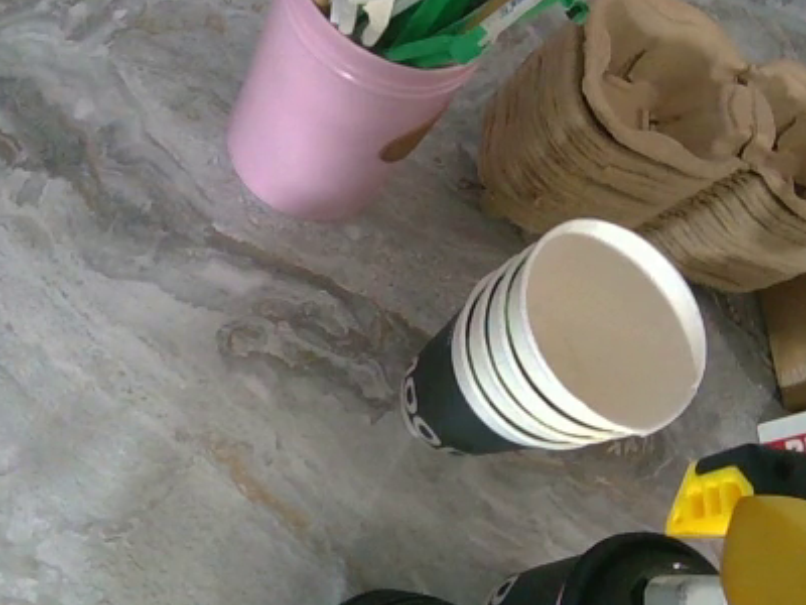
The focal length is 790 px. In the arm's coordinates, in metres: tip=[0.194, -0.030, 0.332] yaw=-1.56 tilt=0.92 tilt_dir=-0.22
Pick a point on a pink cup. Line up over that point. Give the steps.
Pink cup: at (313, 117)
Spot straight below the gripper: (132, 600)
Offset right in the picture: about 0.062 m
Offset up in the picture: about 0.219 m
Picture right, in the arm's axes = (cos(yaw), sin(yaw)) = (cos(-1.56), sin(-1.56)) = (0.011, -1.000)
Picture up, in the arm's axes = (-sin(yaw), cos(yaw)) = (1.000, 0.011)
Move = offset right * picture right + offset up * picture up = 0.062 * (0.011, -1.000) + 0.219 * (1.000, 0.011) = (0.220, -0.060) m
Target = tip + move = (0.194, -0.030) + (0.220, -0.060) = (0.414, -0.090) m
Distance to move = sqrt(0.220^2 + (-0.060)^2) = 0.228 m
Lined up to begin with (within 0.02 m)? 0.228 >= 0.02, so no
